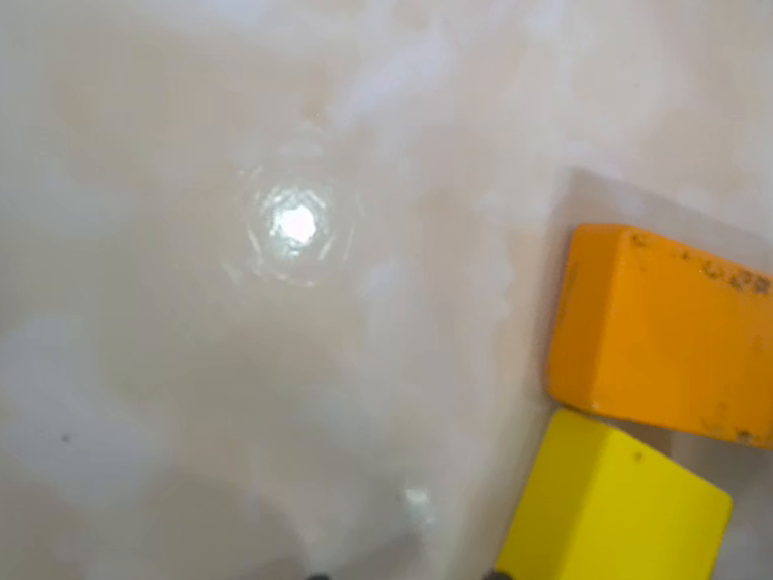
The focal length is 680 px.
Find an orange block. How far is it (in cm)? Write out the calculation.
Pixel: (688, 344)
Opposite edges: (729, 438), (763, 276)
Size in pixels = √((763 - 729)² + (438 - 276)²) = 166 px
Actual size ≈ 2.7 cm
Depth = focal length · actual size / size in pixels = 680 · 2.7 / 166 = 11.1 cm
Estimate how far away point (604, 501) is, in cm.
10.3
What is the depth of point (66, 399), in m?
0.09
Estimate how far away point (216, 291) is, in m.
0.09
